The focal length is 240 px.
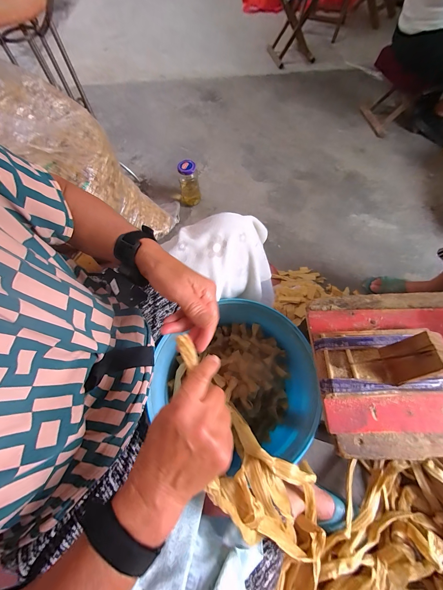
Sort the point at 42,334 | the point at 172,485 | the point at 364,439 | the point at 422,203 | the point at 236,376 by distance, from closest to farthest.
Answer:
the point at 172,485
the point at 42,334
the point at 364,439
the point at 236,376
the point at 422,203

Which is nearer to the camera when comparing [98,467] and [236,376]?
[98,467]

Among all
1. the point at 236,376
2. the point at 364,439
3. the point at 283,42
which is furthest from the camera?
the point at 283,42

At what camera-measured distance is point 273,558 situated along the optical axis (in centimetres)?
39.4

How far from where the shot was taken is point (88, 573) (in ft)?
0.623

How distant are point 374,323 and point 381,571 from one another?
0.612 metres

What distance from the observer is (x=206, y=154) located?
1.270 metres

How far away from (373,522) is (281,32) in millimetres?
2746

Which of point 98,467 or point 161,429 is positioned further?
point 98,467

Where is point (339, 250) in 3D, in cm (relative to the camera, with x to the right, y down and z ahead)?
(46.2, -17.4, 93.4)

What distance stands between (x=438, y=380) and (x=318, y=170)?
1104mm

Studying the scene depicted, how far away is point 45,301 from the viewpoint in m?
0.252

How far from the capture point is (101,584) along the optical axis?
0.609 ft

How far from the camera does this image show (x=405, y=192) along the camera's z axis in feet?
3.517

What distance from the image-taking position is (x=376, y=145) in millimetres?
1226

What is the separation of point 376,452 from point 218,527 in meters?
0.284

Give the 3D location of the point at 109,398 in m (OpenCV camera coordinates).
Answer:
(-0.148, 0.137, 0.318)

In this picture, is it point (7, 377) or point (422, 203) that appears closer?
point (7, 377)

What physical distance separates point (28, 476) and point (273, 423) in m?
0.453

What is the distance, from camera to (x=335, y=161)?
3.791ft

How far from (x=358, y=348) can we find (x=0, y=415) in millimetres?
406

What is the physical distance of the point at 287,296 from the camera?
79.4cm

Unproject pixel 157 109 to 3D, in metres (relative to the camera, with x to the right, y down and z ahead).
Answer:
(-0.402, -1.163, 1.498)
